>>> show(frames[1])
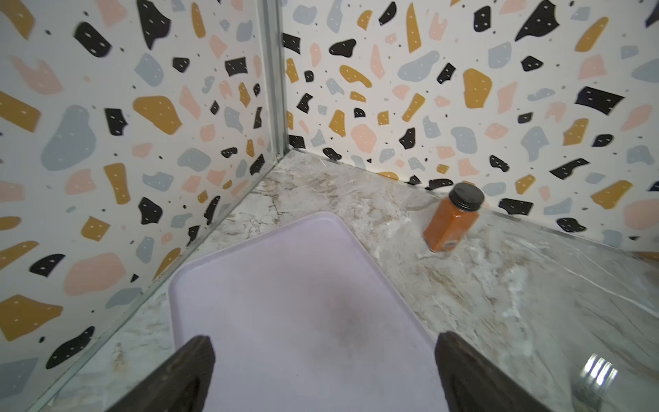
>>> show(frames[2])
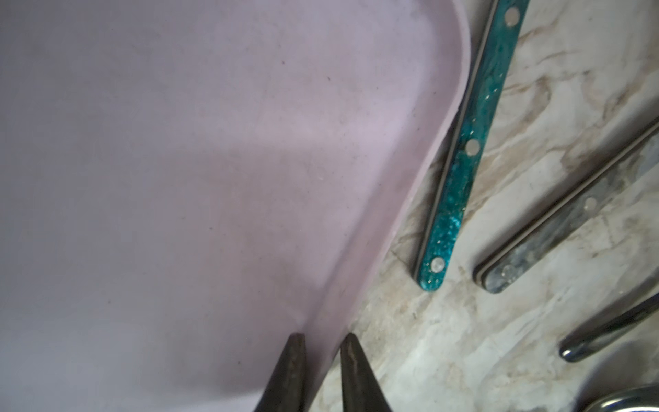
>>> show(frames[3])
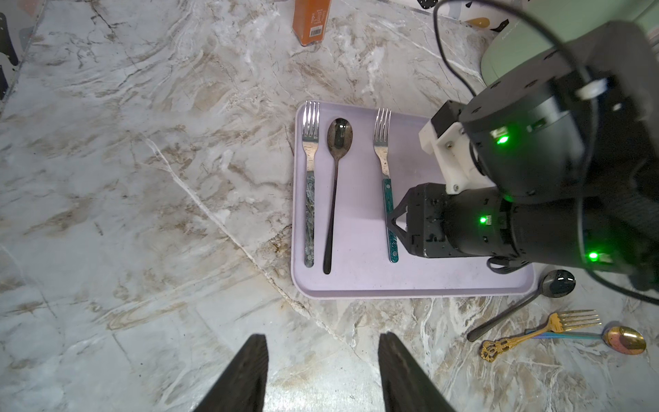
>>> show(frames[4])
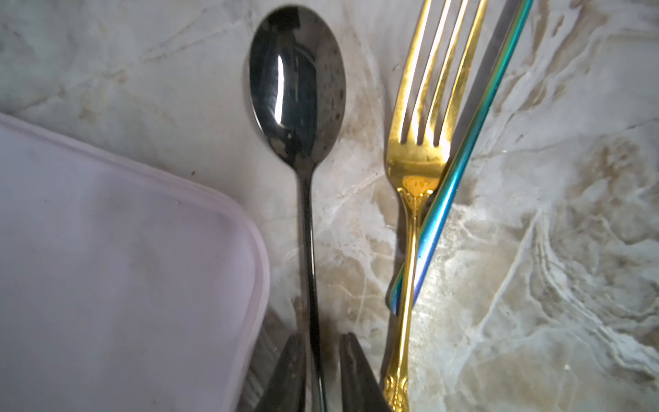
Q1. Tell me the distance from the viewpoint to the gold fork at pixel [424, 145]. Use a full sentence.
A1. The gold fork at pixel [424, 145] is at a depth of 9.8 cm.

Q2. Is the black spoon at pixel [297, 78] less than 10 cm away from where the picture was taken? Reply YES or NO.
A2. YES

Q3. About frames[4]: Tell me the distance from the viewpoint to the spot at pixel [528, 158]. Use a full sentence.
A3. The depth of the spot at pixel [528, 158] is 10.0 cm.

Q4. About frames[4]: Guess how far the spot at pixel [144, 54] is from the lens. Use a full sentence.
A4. The spot at pixel [144, 54] sits 10.1 cm from the camera.

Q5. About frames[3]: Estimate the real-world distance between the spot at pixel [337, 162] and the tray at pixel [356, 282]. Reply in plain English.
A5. Straight-line distance, the spot at pixel [337, 162] to the tray at pixel [356, 282]: 15.7 cm.

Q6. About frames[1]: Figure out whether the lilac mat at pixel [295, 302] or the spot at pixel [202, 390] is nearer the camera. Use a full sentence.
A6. Measured from the camera, the closer of the spot at pixel [202, 390] and the lilac mat at pixel [295, 302] is the spot at pixel [202, 390].

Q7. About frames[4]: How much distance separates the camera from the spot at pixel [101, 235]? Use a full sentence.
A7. From the lens, the spot at pixel [101, 235] is about 9.8 cm away.

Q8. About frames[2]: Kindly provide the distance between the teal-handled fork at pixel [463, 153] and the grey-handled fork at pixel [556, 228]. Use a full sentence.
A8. Going straight from the teal-handled fork at pixel [463, 153] to the grey-handled fork at pixel [556, 228] covers 5.6 cm.

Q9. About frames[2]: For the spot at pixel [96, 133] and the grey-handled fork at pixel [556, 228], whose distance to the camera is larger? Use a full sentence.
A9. Seen from the camera, of the spot at pixel [96, 133] and the grey-handled fork at pixel [556, 228] the further one is the grey-handled fork at pixel [556, 228].

